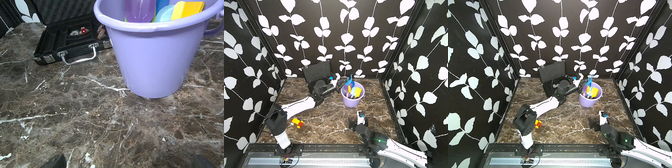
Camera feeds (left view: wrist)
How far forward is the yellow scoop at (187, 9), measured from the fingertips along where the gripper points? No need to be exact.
9 inches
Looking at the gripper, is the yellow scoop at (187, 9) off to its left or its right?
right
